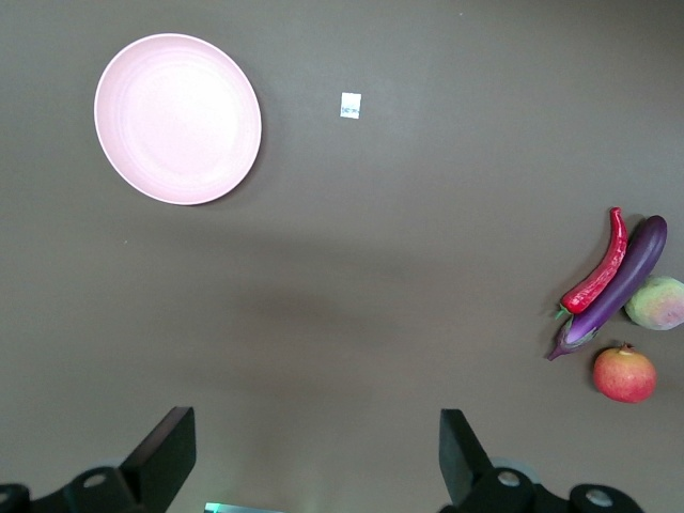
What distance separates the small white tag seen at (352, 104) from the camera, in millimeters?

Maybe 529 mm.

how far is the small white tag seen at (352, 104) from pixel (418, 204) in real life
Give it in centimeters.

Looks like 15.8 cm.

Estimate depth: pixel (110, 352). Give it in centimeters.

Roughly 59.7 cm from the viewpoint.

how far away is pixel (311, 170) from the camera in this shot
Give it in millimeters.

548 mm, roughly.

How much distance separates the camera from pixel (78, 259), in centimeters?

Estimated at 56.2 cm.

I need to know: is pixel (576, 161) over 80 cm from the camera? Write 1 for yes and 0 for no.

0

